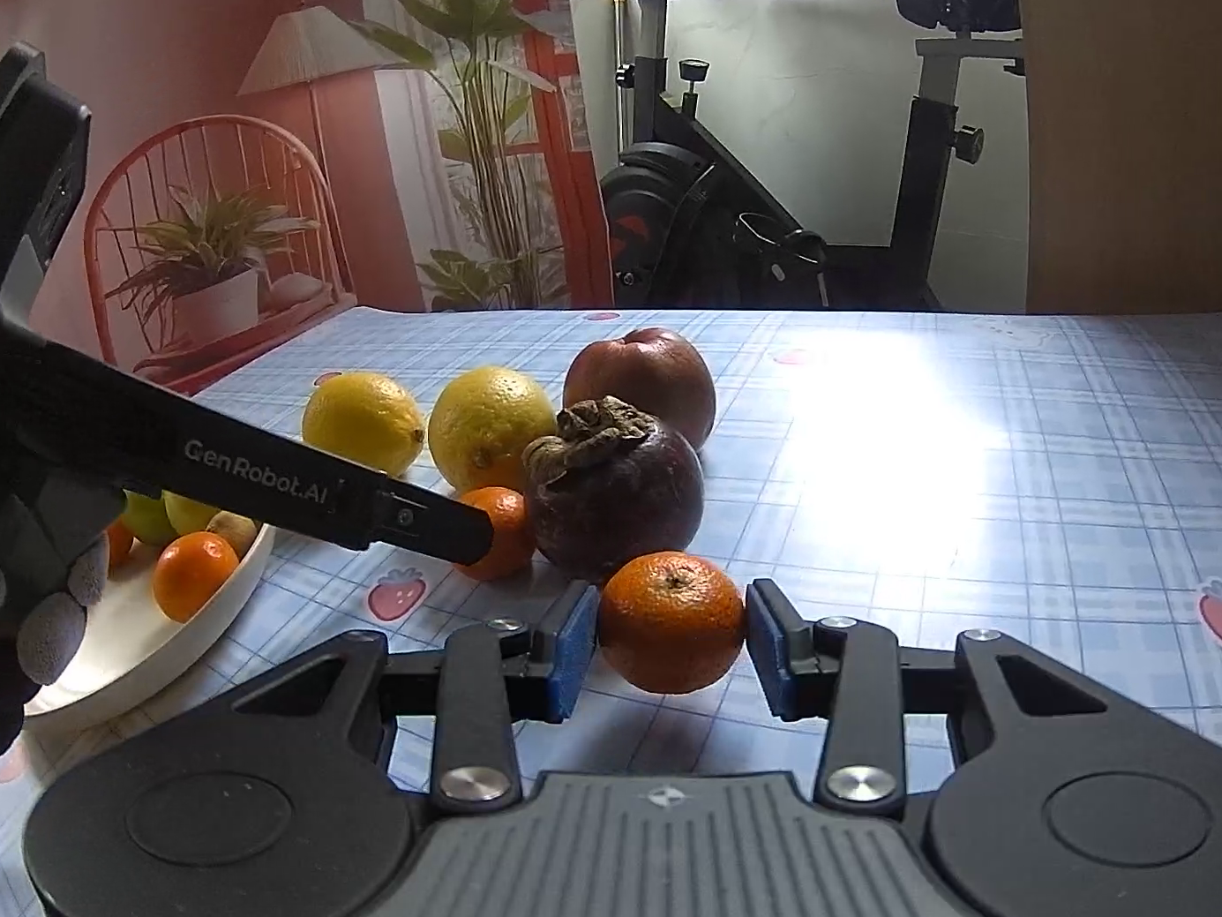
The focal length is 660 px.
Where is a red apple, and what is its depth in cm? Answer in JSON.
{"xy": [654, 370], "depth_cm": 24.4}
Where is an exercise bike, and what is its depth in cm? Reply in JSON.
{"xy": [698, 234], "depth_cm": 111.8}
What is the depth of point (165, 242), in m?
0.678
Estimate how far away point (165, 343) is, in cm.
71.5
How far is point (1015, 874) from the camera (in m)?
0.039
